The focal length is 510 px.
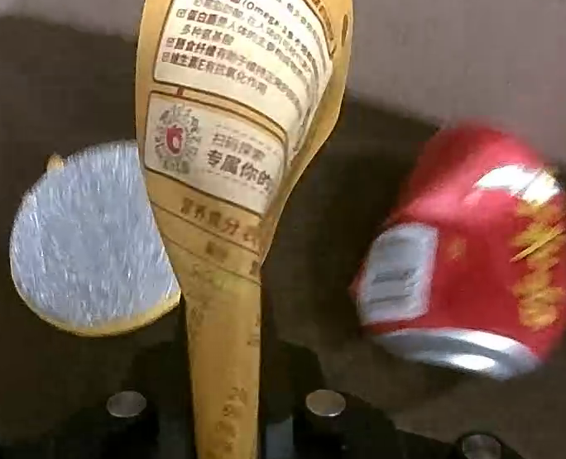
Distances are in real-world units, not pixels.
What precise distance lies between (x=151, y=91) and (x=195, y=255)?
28mm

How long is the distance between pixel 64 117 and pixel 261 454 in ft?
0.965

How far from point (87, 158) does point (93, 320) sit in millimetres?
95

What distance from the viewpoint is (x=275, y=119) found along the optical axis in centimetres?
8.0

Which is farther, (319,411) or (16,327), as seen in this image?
(16,327)

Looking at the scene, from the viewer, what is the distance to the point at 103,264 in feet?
0.737

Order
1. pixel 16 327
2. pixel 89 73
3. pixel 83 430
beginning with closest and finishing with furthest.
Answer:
1. pixel 83 430
2. pixel 16 327
3. pixel 89 73

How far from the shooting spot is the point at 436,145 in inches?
8.49

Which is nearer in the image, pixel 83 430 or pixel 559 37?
pixel 83 430

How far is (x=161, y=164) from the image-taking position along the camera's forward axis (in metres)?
0.078

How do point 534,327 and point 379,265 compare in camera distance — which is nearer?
point 534,327

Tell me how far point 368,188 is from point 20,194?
0.651 feet

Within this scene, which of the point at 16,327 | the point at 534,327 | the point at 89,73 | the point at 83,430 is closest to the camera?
the point at 83,430

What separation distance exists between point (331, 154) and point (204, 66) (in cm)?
20.7

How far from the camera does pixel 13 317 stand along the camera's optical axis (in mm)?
223

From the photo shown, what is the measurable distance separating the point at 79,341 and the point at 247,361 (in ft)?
0.560

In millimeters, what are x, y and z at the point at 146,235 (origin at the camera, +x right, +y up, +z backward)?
(-63, -3, -233)

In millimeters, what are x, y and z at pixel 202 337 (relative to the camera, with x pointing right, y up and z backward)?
(-12, -16, -73)

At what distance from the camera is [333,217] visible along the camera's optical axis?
0.254 m

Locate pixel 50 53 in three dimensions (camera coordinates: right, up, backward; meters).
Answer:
(-0.184, 0.138, -0.357)

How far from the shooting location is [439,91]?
0.286 m

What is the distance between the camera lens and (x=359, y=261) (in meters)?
0.238

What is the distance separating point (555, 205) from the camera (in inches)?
7.57
